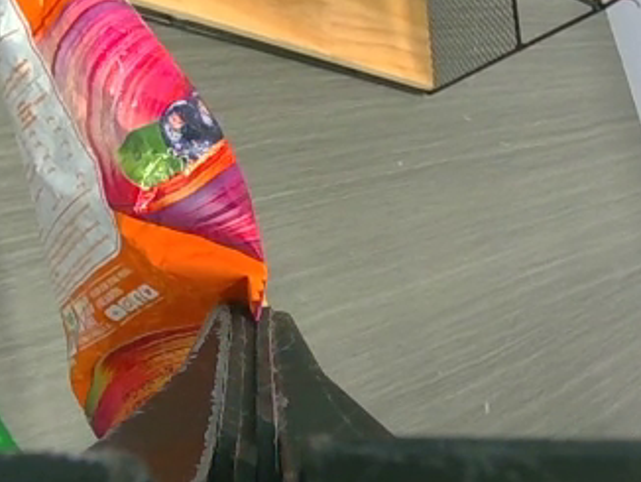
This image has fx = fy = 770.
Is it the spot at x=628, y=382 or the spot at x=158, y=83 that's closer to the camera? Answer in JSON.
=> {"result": "spot at x=158, y=83"}
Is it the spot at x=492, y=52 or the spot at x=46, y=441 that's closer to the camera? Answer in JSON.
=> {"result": "spot at x=46, y=441"}
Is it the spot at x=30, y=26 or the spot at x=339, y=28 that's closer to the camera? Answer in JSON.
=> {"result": "spot at x=30, y=26"}
